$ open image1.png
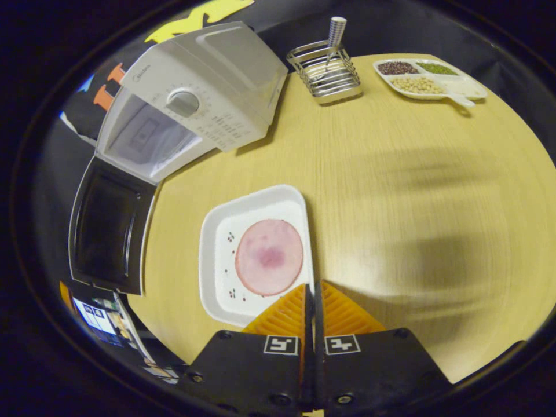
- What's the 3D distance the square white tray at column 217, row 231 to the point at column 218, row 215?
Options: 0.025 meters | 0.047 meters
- 0.025 meters
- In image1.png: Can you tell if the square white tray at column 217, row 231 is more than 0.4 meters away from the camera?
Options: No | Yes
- No
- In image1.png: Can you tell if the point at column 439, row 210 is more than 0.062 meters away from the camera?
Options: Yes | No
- Yes
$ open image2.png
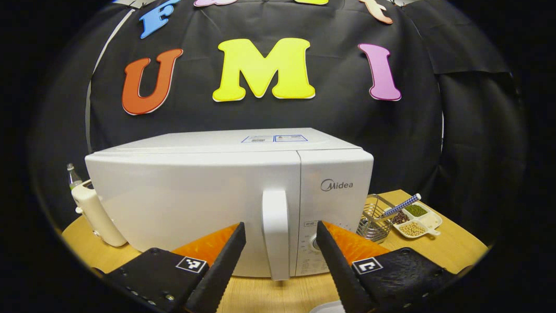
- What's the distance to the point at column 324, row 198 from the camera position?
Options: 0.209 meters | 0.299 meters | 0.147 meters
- 0.147 meters
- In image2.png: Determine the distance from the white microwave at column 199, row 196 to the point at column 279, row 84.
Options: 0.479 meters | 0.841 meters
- 0.479 meters
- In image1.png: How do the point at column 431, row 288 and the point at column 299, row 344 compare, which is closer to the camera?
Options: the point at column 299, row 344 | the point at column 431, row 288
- the point at column 299, row 344
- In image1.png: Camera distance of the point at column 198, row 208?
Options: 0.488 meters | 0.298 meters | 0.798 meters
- 0.298 meters
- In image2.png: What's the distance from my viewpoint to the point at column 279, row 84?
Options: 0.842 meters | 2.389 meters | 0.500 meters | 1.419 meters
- 0.500 meters
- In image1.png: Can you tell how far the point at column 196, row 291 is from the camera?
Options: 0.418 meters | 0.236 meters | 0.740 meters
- 0.236 meters
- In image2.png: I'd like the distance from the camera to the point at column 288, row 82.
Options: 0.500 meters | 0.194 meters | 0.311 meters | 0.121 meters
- 0.500 meters
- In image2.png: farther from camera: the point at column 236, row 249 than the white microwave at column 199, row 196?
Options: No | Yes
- No
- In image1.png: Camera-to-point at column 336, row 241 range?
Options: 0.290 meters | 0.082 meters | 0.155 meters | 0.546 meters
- 0.155 meters
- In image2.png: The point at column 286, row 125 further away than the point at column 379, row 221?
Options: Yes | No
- Yes
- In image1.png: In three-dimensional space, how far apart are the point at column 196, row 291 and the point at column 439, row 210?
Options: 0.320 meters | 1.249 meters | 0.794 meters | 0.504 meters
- 0.320 meters
